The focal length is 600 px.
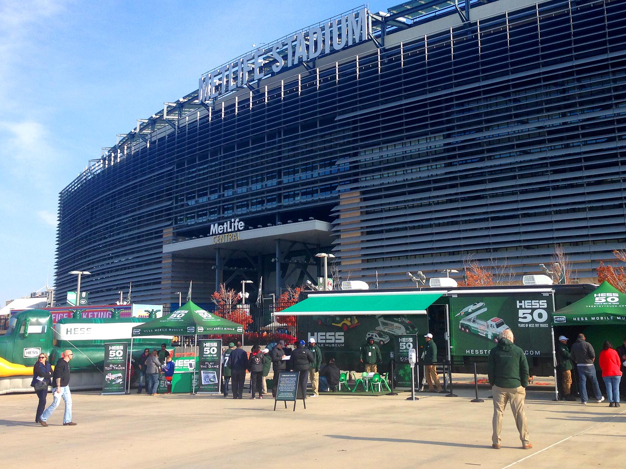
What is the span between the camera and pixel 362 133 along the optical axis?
45157 millimetres

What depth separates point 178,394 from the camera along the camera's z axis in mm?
20194

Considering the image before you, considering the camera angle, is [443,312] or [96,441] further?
[443,312]

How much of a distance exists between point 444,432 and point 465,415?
255 centimetres

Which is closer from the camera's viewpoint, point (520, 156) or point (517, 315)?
point (517, 315)

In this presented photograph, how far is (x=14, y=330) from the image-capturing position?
21.2m

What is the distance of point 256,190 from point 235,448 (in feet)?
142

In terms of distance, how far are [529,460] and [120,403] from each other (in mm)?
12760

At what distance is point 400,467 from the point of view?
8.00m

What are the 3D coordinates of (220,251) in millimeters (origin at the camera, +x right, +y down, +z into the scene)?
(-8937, 1627, 58521)

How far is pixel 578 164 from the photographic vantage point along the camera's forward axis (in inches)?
1368

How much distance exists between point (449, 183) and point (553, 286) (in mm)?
22722

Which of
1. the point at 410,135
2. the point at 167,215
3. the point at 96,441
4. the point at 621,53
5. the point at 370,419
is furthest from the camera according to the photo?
the point at 167,215

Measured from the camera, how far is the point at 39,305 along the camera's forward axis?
78049 mm

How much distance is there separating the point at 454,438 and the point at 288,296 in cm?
3987

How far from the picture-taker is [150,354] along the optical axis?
20.2 m

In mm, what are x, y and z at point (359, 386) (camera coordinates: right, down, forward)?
(1548, 5099, 20024)

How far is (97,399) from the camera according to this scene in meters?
19.0

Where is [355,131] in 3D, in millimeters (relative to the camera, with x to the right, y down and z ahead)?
(3215, -7839, 45423)

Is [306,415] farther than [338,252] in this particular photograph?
No

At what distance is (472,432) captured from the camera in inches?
429

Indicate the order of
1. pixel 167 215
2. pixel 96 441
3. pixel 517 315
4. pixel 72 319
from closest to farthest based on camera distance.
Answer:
pixel 96 441 < pixel 517 315 < pixel 72 319 < pixel 167 215

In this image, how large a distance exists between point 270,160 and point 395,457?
4452 centimetres
